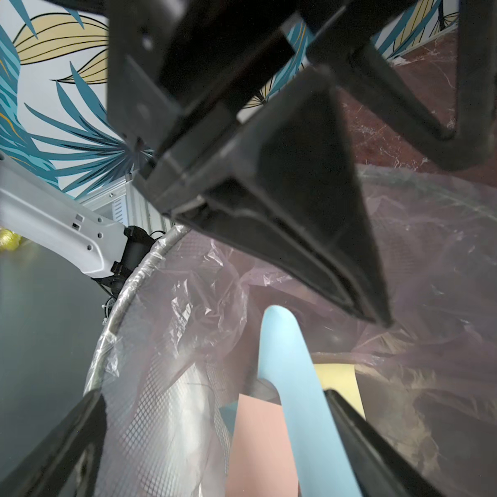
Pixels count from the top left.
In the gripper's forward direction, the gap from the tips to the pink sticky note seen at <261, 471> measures 5.0 centimeters.
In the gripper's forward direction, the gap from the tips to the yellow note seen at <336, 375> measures 12.6 centimeters.
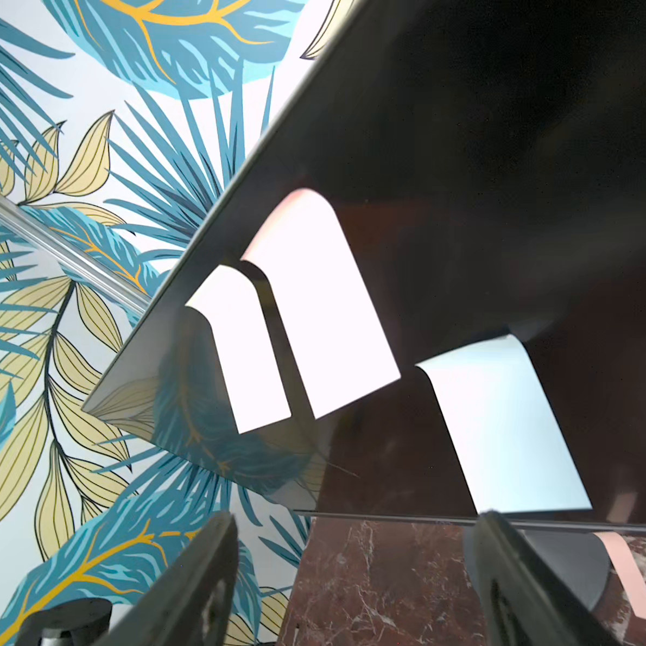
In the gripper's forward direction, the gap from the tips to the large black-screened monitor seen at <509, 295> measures 6.5 centimeters.
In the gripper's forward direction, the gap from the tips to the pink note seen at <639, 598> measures 10.6 centimeters.
